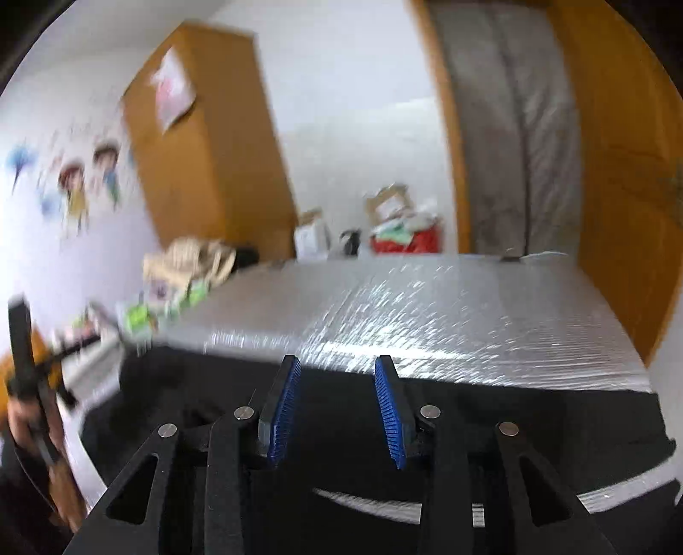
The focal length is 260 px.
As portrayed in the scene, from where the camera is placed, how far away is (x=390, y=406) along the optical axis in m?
0.085

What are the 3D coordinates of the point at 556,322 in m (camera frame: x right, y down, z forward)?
(0.310, 0.041, 0.284)

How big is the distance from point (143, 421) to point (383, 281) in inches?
19.29

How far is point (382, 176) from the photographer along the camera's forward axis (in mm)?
1282

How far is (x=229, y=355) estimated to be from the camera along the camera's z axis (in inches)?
15.65

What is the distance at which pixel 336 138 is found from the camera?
126.1 cm

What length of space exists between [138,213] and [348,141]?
4.604ft

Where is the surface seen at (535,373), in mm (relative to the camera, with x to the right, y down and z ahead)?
(223, 92, 231)

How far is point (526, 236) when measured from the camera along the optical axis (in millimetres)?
1310

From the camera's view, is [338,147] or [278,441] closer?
[278,441]

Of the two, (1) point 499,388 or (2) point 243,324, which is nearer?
(1) point 499,388

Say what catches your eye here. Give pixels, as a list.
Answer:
- black garment (512, 419)

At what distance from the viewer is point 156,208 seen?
132.7 centimetres

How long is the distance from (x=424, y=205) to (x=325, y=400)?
1218 mm

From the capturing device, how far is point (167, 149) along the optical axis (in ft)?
3.404

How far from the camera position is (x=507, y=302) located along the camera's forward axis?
356mm

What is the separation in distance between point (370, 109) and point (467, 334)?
1253 millimetres

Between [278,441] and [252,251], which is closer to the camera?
[278,441]
